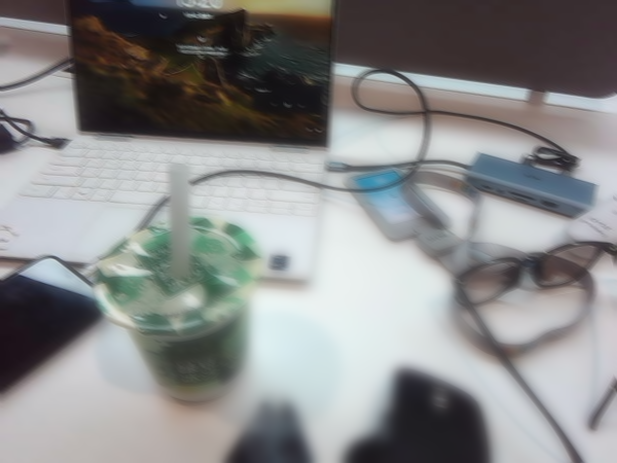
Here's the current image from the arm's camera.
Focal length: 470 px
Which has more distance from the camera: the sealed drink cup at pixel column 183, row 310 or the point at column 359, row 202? The point at column 359, row 202
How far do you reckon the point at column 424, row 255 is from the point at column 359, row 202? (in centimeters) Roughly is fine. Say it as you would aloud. Nine centimetres
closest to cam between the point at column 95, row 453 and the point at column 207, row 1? The point at column 95, row 453
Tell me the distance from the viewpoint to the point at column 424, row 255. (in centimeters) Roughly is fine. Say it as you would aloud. Forty-one centimetres
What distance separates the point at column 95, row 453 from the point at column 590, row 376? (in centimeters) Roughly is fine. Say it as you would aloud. Thirty-two centimetres
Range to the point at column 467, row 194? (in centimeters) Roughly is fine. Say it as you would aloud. Forty-seven centimetres
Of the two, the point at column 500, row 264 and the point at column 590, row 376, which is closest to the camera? The point at column 590, row 376
